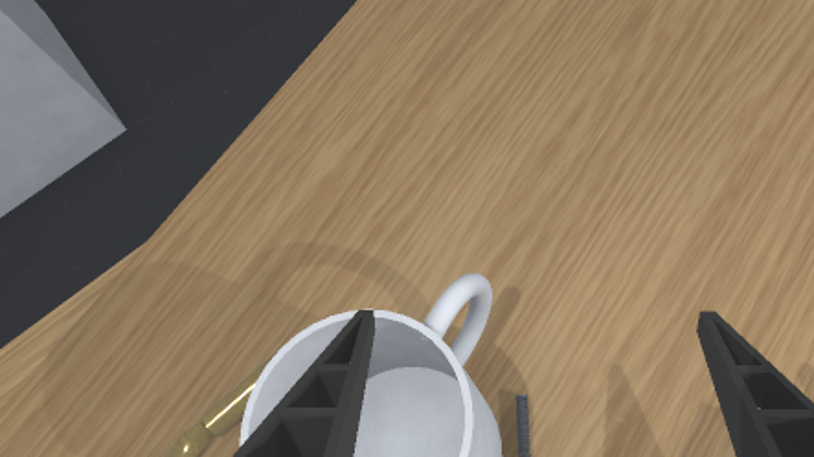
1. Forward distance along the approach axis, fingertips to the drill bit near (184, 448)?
0.139 meters
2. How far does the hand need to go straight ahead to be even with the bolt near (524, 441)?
0.127 meters
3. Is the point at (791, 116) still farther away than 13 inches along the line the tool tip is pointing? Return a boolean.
False
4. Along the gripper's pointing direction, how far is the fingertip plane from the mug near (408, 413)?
0.145 meters
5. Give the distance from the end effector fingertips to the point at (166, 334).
0.312 meters
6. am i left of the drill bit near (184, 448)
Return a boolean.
False
